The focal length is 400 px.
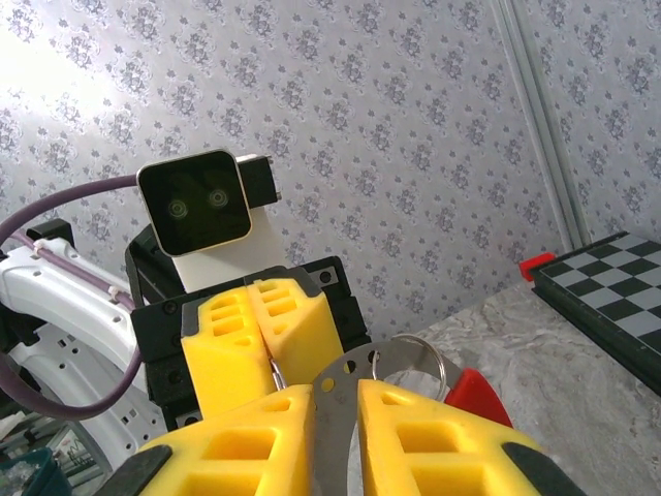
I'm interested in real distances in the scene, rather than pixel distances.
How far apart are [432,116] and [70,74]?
622mm

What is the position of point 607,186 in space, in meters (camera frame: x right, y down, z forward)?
(0.486, -0.109, 0.704)

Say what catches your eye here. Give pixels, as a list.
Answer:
- keyring [356,388]

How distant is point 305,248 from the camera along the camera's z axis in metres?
0.760

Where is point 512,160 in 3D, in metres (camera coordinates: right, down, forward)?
(0.354, -0.172, 0.785)

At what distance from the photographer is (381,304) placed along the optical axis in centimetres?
80.2

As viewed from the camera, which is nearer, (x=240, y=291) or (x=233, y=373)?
(x=233, y=373)

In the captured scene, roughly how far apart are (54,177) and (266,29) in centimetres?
44.0

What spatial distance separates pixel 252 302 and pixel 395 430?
90mm

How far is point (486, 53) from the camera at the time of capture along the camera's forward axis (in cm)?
73.7

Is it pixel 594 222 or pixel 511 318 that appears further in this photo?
pixel 594 222

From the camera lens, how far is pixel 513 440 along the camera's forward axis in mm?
64

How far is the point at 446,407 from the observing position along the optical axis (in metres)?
0.076

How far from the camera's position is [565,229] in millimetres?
821

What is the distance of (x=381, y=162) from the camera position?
0.750 meters

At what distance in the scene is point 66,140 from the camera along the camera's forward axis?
2.199 feet

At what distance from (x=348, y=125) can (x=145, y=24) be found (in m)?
0.373

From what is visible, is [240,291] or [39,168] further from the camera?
[39,168]
